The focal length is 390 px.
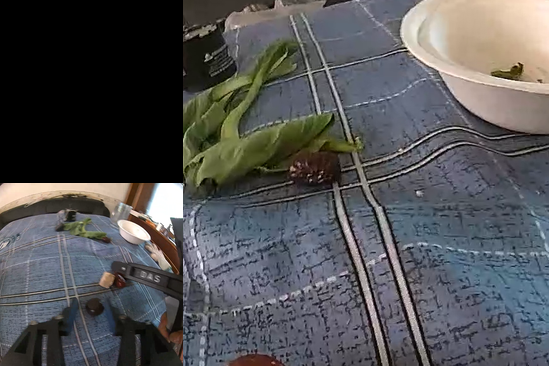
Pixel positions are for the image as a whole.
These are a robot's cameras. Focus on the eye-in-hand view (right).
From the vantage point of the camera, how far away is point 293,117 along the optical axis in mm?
269

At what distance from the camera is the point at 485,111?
0.708 ft

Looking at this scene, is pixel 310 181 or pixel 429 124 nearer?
pixel 310 181

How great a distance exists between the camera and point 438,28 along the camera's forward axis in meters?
0.246

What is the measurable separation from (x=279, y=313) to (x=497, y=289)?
3.33 inches

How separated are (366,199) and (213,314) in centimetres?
8.5

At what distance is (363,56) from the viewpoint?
33.2 centimetres

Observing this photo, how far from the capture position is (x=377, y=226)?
14.7 centimetres

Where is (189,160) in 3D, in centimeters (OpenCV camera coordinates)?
(-11.1, -1.8, 23.2)

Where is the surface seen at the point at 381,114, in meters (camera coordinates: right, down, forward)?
(0.011, -0.044, 0.250)

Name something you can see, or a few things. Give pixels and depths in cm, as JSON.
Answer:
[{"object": "blue plaid tablecloth", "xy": [504, 261], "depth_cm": 14.3}, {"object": "white bowl", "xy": [523, 56], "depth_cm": 25.8}]

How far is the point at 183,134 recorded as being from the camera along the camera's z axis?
26.6cm

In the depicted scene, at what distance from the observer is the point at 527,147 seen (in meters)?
0.207

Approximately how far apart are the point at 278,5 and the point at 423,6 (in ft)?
2.330

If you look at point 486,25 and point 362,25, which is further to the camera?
point 362,25

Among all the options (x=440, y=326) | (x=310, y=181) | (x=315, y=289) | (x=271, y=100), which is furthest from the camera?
(x=271, y=100)

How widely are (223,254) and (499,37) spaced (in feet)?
0.779

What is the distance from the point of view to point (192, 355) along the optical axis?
133 mm
